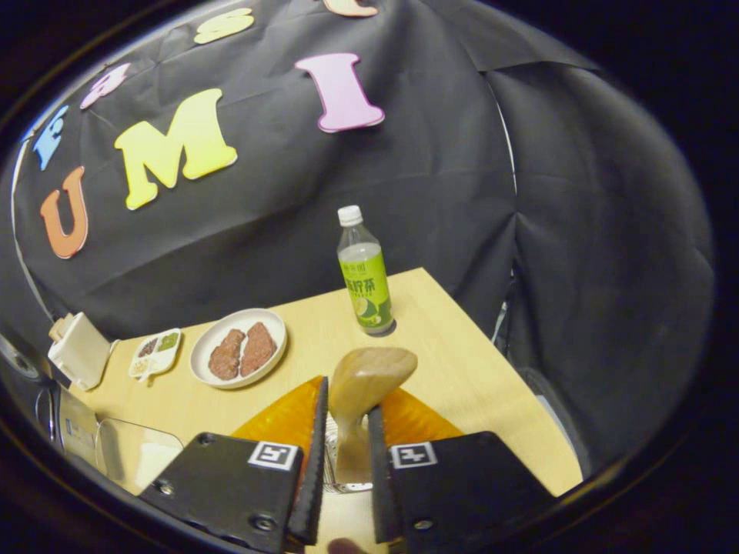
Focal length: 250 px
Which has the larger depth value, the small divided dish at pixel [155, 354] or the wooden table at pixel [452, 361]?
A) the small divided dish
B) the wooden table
A) the small divided dish
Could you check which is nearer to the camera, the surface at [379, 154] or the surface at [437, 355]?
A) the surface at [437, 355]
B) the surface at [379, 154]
A) the surface at [437, 355]
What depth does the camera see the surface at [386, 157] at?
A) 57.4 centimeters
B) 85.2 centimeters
A) 57.4 centimeters
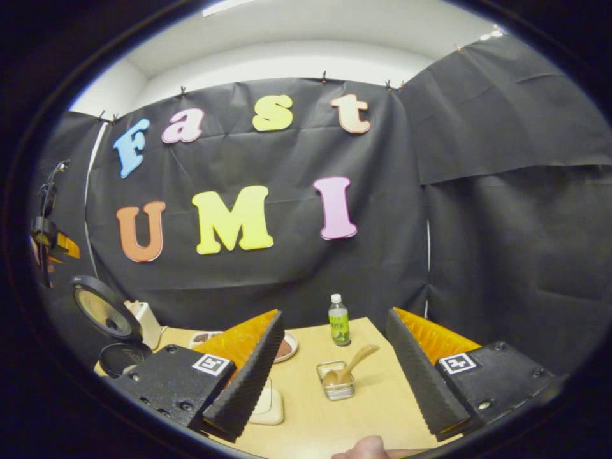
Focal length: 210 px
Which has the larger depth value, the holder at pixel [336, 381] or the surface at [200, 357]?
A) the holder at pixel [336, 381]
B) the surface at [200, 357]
A) the holder at pixel [336, 381]
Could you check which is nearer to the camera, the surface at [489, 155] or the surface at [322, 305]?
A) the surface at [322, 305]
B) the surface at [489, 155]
B) the surface at [489, 155]
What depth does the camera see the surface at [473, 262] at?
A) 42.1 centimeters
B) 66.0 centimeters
B) 66.0 centimeters
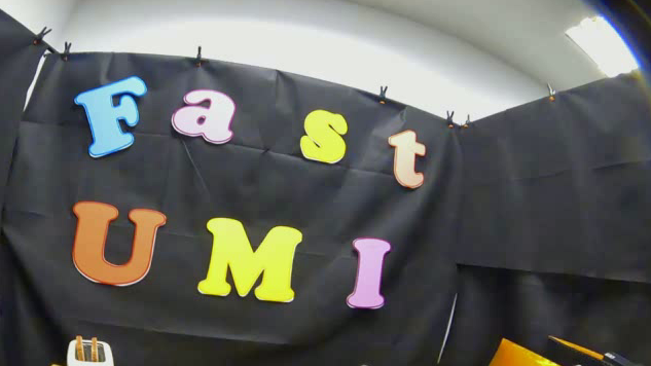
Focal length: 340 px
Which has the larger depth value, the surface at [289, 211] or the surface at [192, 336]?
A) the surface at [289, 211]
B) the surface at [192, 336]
A) the surface at [289, 211]
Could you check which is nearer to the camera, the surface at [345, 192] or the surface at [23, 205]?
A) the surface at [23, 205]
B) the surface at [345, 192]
A) the surface at [23, 205]
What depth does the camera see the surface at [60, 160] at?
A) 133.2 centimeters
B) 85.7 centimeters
B) 85.7 centimeters
